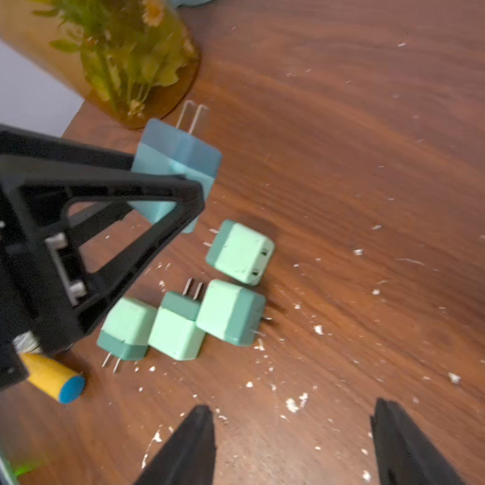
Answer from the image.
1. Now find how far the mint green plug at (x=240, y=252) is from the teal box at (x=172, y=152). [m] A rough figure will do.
~0.13 metres
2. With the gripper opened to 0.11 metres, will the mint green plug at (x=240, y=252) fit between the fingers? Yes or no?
yes
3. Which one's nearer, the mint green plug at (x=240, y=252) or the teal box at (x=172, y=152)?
the teal box
